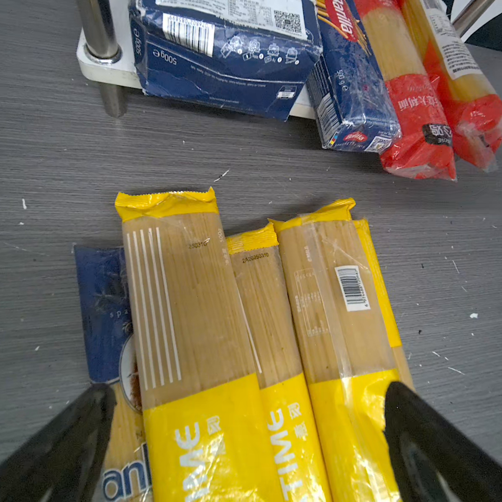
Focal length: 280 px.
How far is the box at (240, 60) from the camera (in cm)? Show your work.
Physical size: about 14.8 cm
Opposite edges: (134, 60), (318, 60)
Size in the image = 318 - 134 = 184 px
Distance from the camera = focal length * physical size / size in the image = 280 * 14.8 / 184 = 22.5 cm
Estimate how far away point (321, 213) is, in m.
0.278
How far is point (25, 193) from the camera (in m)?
0.256
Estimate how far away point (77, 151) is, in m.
0.282
